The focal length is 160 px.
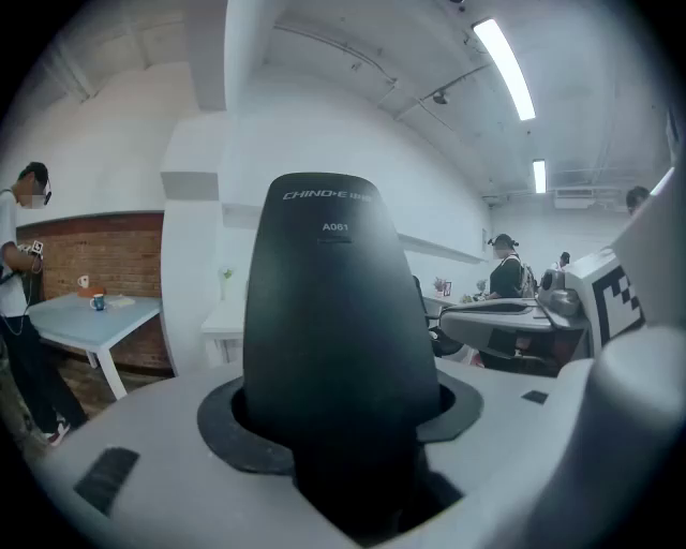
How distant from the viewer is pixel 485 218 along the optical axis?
3203 mm

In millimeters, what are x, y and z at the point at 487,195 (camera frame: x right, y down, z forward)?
(3602, -1966, 3047)

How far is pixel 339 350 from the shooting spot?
6.4 centimetres

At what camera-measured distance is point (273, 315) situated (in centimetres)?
6.8

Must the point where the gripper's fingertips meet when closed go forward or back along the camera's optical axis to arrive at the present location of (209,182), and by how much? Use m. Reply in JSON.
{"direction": "forward", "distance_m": 0.643}

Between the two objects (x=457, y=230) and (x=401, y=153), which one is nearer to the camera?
(x=401, y=153)

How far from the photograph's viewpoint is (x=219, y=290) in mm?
985

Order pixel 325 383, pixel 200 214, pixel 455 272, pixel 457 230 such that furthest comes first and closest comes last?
pixel 455 272
pixel 457 230
pixel 200 214
pixel 325 383

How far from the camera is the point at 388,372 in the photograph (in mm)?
63

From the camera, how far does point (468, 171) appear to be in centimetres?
239.9

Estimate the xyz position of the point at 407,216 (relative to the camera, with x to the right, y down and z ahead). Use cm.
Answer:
(73.8, -66.6, 174.0)

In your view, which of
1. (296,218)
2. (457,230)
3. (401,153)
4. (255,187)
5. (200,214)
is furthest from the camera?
(457,230)

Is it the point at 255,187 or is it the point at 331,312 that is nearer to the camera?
the point at 331,312

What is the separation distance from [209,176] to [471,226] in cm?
392.8

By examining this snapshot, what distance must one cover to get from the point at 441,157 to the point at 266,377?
3.26m

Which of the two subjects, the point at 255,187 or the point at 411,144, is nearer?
the point at 255,187

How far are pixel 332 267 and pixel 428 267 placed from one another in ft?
8.15

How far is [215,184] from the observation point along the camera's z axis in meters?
0.78

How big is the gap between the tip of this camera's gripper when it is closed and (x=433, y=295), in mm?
2144

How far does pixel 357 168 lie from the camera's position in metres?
1.37

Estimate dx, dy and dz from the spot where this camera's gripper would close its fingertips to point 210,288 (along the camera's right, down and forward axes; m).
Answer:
(-0.895, 0.049, 0.789)

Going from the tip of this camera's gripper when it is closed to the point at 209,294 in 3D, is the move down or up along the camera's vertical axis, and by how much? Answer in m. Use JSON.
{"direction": "down", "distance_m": 0.085}

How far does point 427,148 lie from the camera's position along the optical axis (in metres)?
1.90

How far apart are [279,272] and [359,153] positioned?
69.00 inches

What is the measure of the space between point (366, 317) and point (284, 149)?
4.848ft

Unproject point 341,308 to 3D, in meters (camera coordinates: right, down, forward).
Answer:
(-0.001, 0.016, 0.072)

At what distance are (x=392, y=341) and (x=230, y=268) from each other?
4.140 feet
